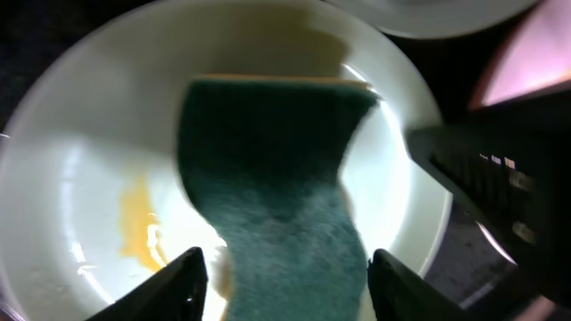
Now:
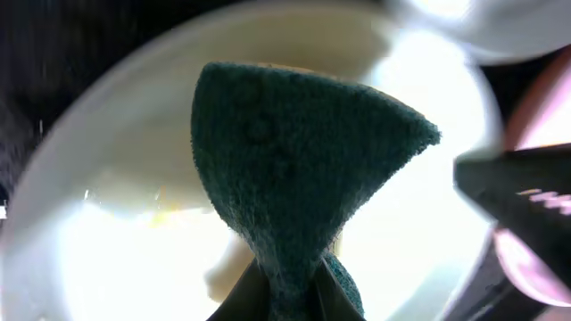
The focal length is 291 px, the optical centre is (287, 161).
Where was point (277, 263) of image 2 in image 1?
moved
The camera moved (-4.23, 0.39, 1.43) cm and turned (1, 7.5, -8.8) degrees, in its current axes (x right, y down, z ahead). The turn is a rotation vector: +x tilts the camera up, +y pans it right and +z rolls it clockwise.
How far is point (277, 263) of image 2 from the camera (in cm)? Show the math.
Match in image 1: it moved, so can't triangulate
Depth ≈ 7.2 cm
